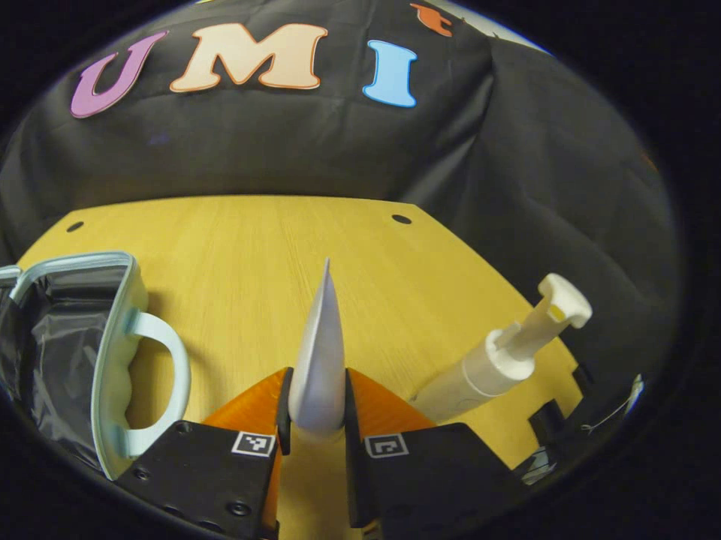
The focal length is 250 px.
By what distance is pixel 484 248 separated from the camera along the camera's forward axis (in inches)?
31.41

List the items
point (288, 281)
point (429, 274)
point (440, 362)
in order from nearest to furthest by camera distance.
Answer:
point (440, 362)
point (288, 281)
point (429, 274)

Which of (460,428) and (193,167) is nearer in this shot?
(460,428)

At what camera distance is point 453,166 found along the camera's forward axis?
66.4cm

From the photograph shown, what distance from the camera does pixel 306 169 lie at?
556 mm

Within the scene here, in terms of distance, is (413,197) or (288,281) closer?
(288,281)

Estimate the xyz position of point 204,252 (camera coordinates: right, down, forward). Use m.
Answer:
(-0.243, -0.033, 0.320)

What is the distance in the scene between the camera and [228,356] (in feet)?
0.64

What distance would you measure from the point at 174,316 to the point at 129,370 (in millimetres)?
96

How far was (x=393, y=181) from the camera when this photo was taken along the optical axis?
678mm

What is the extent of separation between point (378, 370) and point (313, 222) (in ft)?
1.17

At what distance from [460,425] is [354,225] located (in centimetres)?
46.9

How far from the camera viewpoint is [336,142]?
0.53 meters

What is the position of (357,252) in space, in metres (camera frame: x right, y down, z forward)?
(-0.005, -0.034, 0.411)

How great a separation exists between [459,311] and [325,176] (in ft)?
1.61

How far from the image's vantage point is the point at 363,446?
0.06m

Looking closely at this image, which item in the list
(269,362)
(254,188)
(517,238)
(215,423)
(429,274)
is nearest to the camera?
(215,423)

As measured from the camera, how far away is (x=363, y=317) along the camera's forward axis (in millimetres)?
287

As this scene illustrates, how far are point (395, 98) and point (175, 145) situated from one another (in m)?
0.57

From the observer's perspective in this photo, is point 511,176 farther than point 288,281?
Yes

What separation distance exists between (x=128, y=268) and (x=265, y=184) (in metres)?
0.46

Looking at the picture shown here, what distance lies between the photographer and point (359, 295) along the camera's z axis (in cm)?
32.0

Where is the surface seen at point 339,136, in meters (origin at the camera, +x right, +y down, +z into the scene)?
(-0.038, -0.384, 0.519)
